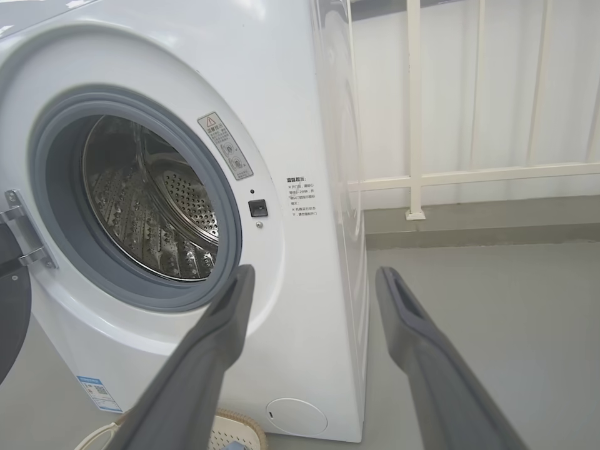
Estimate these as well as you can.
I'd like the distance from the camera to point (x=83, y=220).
roughly 53.0 centimetres
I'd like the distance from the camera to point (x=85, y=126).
roughly 45.2 centimetres
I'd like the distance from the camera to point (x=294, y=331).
roughly 42.5 centimetres
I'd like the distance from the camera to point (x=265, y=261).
roughly 41.3 centimetres
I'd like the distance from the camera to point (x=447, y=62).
roughly 105.4 centimetres
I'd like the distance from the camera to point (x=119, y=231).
roughly 58.1 centimetres
